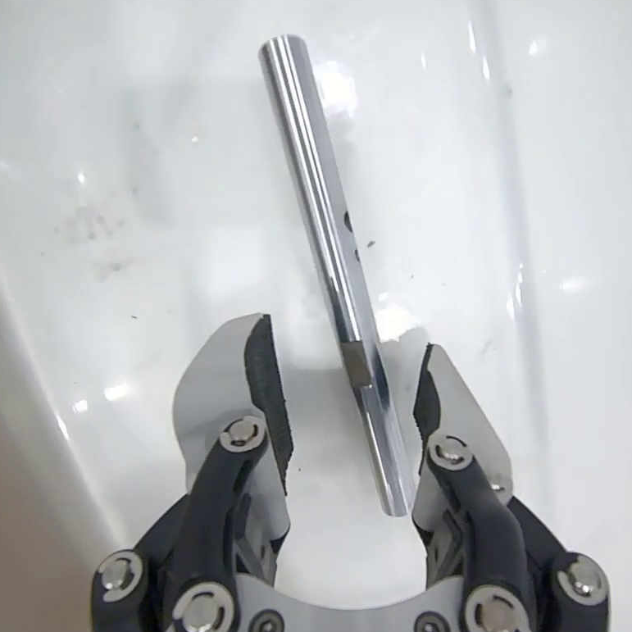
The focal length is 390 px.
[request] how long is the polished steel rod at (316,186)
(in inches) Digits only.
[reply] 5.8
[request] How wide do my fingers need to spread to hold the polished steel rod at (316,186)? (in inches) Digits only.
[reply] 0.5
